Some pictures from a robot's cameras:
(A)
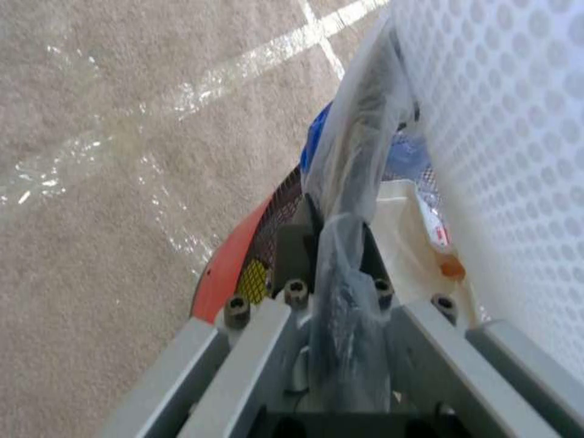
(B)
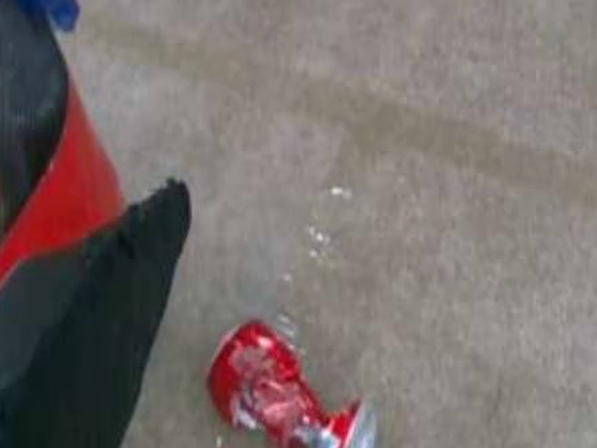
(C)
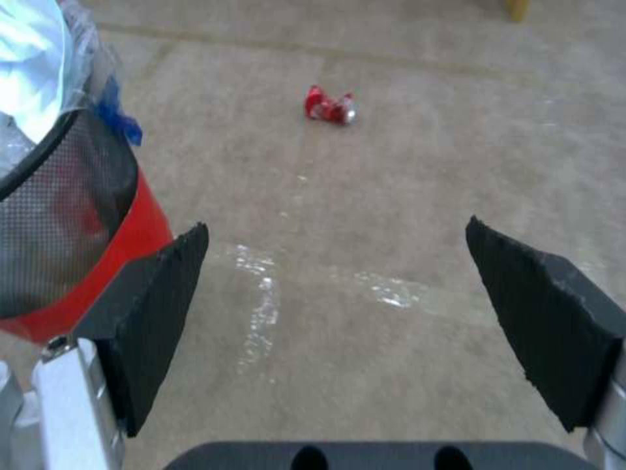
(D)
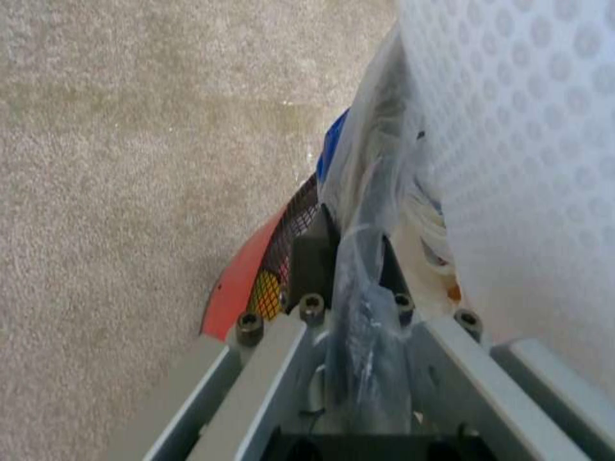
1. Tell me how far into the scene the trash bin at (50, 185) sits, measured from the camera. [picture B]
Approx. 36.6 cm
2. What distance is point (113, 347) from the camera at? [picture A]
Approx. 33.3 cm
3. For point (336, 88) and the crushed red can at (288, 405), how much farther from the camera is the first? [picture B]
Approx. 22.0 cm
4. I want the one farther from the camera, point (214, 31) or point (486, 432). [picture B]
Point (214, 31)
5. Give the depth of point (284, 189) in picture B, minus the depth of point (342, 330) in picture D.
51.5 cm
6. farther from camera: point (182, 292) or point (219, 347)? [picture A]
Point (182, 292)
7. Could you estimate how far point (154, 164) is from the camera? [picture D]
Approx. 35.8 cm
